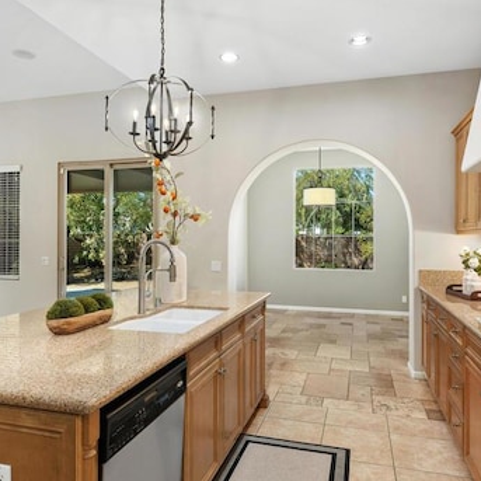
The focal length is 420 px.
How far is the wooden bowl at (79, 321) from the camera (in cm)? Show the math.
Edge pixels: (47, 328), (113, 315)
Physical size ≈ 32.3 cm
Size in pixels = sqrt((113 - 47)^2 + (328 - 315)^2) = 67 px
Depth = focal length * physical size / size in pixels = 420 * 32.3 / 67 = 202.5 cm
